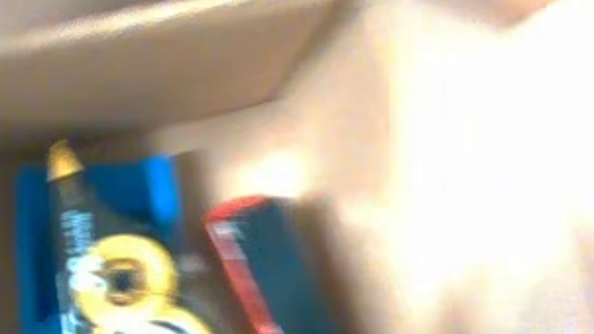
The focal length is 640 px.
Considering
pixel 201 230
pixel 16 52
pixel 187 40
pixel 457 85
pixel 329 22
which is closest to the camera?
pixel 16 52

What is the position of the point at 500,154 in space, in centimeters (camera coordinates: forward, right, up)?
(27.9, 8.7, 0.5)

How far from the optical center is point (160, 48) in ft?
0.532

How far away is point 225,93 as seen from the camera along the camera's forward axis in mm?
223

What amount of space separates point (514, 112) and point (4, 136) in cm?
20.7

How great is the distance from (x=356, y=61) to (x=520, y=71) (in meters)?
0.132

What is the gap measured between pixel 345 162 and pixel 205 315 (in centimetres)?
6.8

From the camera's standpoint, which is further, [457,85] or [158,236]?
[457,85]

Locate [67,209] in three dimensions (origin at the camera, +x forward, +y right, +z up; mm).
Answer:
(192, -71, -13)

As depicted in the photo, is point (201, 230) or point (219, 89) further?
point (201, 230)

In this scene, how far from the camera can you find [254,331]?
0.778 ft

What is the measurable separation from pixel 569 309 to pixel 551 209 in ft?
0.139

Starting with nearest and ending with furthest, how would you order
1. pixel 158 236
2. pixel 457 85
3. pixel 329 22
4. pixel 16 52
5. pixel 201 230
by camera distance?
pixel 16 52 → pixel 329 22 → pixel 158 236 → pixel 201 230 → pixel 457 85

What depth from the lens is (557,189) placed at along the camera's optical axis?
0.928 feet

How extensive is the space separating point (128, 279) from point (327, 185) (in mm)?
82

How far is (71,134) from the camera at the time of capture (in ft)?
0.706

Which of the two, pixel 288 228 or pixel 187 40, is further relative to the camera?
pixel 288 228

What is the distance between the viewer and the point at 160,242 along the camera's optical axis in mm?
203

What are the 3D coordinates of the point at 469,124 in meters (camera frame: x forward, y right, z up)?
(0.277, 0.073, 0.018)

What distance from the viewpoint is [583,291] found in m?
0.276

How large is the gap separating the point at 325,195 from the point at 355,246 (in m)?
0.028

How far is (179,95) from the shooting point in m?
0.209

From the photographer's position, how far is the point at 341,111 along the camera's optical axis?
8.18 inches
